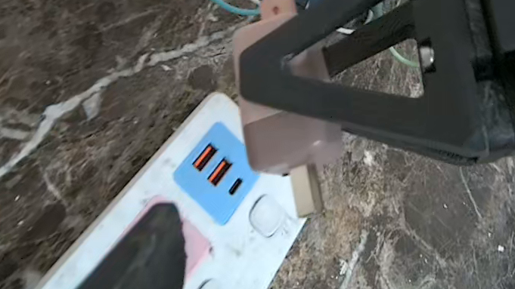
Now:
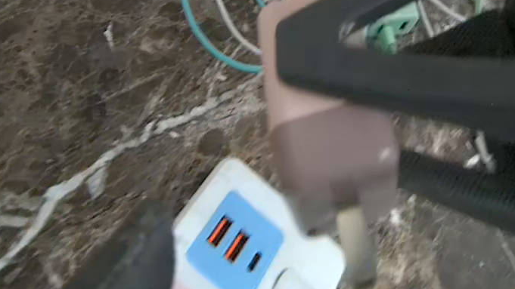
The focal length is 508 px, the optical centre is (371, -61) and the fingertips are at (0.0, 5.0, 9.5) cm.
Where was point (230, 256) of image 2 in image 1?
[213, 179]
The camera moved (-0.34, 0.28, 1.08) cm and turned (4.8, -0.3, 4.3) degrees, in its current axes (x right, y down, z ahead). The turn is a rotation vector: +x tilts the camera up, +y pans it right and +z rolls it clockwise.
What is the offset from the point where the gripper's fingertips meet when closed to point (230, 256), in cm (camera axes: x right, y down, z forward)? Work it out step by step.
Same point in image 1: (213, 179)
Lens distortion: small, but non-square pixels can throw off triangulation
Depth: about 22.7 cm
Right of the camera: about -6.3 cm
Down from the camera: about 13.3 cm
Offset = (right, down, depth) - fingertips = (-6.3, 13.3, 22.7) - (0.0, 5.0, 9.5) = (-6.3, 8.3, 13.2) cm
Would the fingertips close on that exact spot? no
